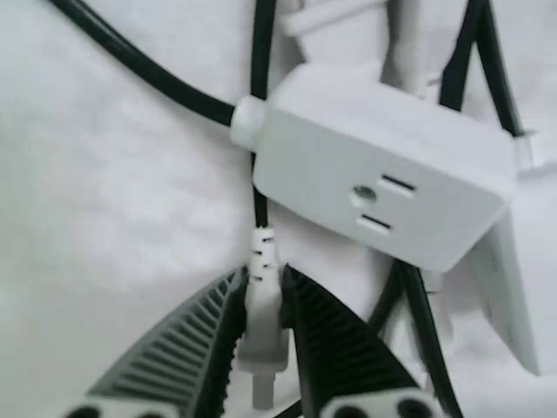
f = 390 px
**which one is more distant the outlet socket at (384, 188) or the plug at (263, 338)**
the plug

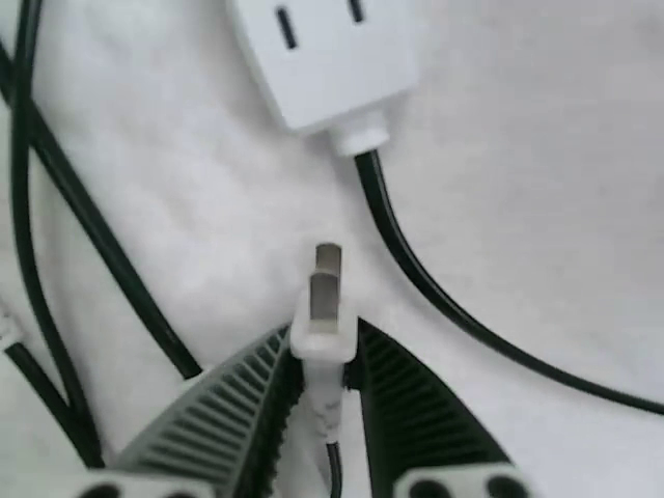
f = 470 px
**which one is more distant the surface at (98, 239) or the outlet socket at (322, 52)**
the surface at (98, 239)

